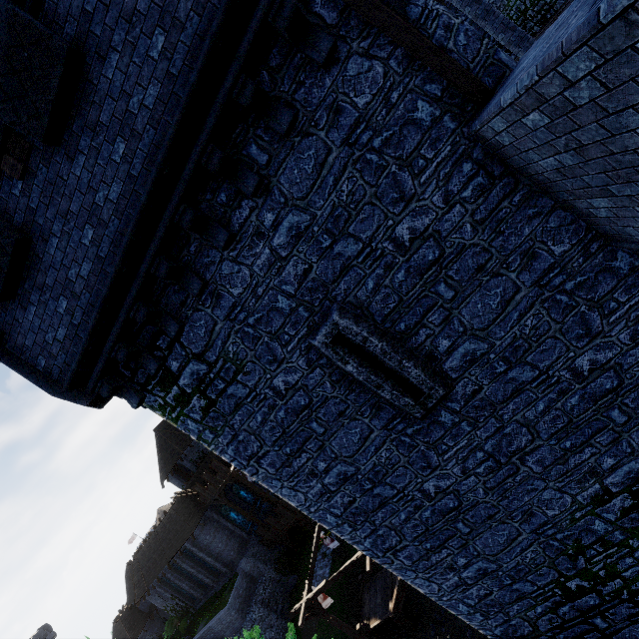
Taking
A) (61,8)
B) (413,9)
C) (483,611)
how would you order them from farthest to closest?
(483,611), (61,8), (413,9)

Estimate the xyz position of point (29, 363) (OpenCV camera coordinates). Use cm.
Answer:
(-577, 88, 636)

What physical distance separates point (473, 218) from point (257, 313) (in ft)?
12.5

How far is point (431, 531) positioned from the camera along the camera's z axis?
6617mm

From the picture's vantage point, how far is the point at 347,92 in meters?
4.48

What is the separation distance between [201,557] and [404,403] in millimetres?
38942

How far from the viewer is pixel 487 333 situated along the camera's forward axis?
5191 millimetres

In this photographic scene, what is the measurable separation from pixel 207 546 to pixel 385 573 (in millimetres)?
20561

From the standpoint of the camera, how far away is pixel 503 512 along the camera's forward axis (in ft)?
20.3

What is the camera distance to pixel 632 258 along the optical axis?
14.9 ft

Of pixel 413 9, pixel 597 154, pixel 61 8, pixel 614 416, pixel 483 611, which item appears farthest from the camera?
pixel 483 611

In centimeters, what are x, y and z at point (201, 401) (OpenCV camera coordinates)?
(-243, 169, 656)

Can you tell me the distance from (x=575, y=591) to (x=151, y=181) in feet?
35.9

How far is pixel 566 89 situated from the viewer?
8.10 feet

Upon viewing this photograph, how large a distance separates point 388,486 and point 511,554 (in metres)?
2.85

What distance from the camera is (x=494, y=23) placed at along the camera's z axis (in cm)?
908

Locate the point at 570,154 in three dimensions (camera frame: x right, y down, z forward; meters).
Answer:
(2.53, -1.66, 3.21)

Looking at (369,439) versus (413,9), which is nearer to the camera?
(413,9)

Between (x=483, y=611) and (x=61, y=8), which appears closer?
(x=61, y=8)

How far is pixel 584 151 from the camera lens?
9.91 ft

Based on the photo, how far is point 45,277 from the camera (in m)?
5.68

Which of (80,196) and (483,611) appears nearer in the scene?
(80,196)

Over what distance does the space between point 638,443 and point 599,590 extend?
3504 millimetres
